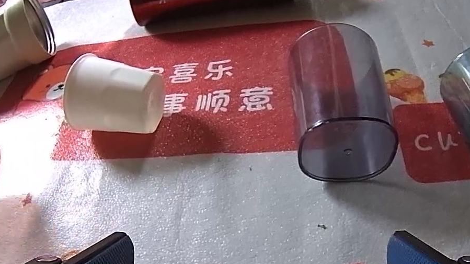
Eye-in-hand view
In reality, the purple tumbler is 5.8 cm wide.
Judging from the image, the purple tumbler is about 10.8 cm long.
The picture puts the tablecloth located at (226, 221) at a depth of 24.4 cm.
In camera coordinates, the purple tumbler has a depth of 21.1 cm.
